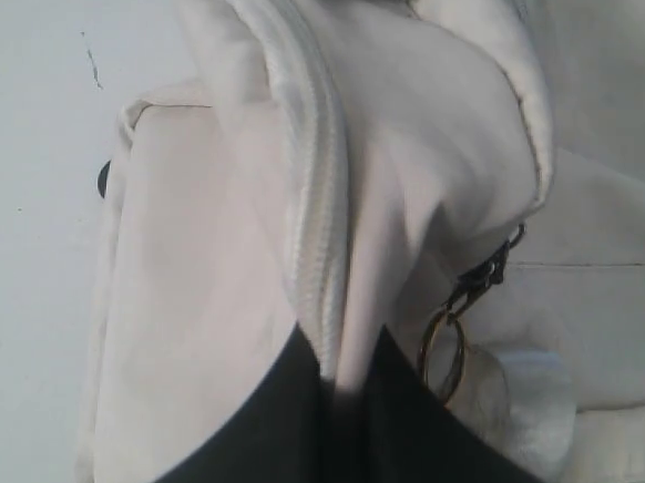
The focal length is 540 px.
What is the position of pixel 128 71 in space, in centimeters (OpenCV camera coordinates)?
(-12.9, -11.3, 36.0)

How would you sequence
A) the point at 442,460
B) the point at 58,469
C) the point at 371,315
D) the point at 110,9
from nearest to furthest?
the point at 442,460 < the point at 371,315 < the point at 58,469 < the point at 110,9

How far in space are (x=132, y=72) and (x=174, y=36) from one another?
4.4 cm

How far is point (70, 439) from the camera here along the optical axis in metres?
0.275

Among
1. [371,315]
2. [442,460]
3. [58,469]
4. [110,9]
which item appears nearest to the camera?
[442,460]

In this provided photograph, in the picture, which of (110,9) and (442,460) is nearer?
(442,460)

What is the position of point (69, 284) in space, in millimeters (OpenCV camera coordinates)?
(-137, 23, 301)

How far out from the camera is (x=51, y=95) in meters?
0.338

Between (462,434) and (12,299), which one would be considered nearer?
(462,434)

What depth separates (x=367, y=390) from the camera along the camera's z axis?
0.087m

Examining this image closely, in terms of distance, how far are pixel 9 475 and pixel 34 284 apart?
9.2cm

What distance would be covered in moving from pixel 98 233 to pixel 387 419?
0.903 feet

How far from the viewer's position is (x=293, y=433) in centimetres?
7.5

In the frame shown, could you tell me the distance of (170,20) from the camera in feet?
1.261

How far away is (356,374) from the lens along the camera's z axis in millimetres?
91

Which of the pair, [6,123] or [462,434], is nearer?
[462,434]

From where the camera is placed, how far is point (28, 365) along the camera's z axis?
0.282 metres

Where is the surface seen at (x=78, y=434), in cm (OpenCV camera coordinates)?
(-11.6, 9.1, 26.9)

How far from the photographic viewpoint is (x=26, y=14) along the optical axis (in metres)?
0.352

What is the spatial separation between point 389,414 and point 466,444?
1.2cm

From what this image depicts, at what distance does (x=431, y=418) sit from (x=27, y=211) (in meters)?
0.295

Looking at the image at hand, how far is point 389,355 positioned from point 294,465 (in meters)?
0.034

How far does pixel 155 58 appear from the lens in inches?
14.57
